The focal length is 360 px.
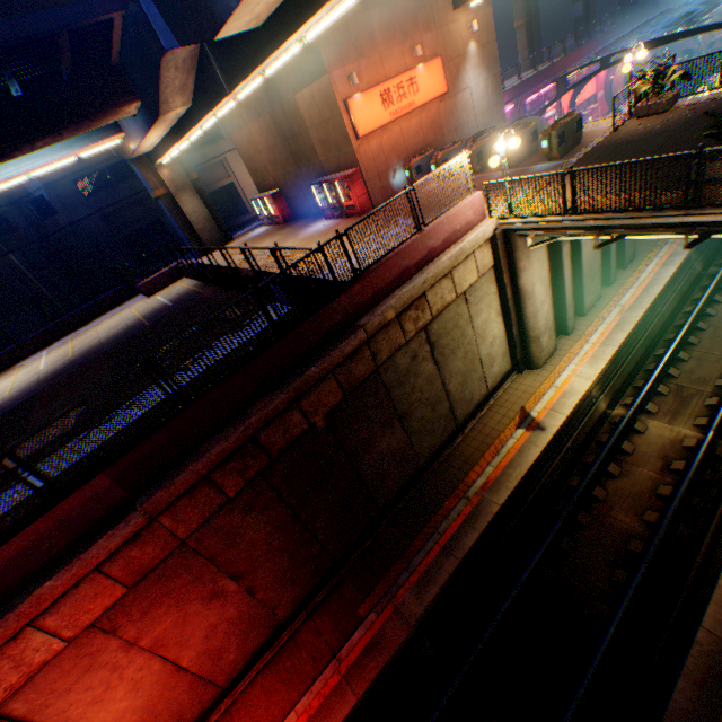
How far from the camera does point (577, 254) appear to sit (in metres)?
14.2

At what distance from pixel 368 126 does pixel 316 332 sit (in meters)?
13.2

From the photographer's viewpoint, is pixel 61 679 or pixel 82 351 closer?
pixel 61 679

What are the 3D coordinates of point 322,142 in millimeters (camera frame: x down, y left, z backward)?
(-11017, 1964, -18219)

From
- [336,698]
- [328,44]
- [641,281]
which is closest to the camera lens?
[336,698]

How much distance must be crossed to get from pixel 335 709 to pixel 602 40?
175 feet

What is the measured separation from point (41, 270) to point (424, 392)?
3560 cm

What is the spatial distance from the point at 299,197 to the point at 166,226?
2157 centimetres

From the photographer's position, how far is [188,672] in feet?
28.3

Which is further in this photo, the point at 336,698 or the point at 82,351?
the point at 82,351

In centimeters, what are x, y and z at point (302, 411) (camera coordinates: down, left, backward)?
(122, 141, -877)

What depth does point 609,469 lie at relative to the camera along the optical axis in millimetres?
11414

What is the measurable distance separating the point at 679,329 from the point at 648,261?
4.12 m

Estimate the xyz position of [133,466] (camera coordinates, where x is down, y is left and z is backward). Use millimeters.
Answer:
(2021, 4356, -6918)

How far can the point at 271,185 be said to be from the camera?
80.3 feet

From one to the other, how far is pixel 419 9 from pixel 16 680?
2650 cm

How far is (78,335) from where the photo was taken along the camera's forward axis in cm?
2170

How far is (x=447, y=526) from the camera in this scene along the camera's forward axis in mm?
10812

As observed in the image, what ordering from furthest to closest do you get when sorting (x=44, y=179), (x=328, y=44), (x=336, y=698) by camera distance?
(x=44, y=179) → (x=328, y=44) → (x=336, y=698)

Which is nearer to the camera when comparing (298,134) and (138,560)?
(138,560)

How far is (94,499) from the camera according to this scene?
6641 millimetres

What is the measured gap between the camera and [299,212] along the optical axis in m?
24.0

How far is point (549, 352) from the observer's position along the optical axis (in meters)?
14.5
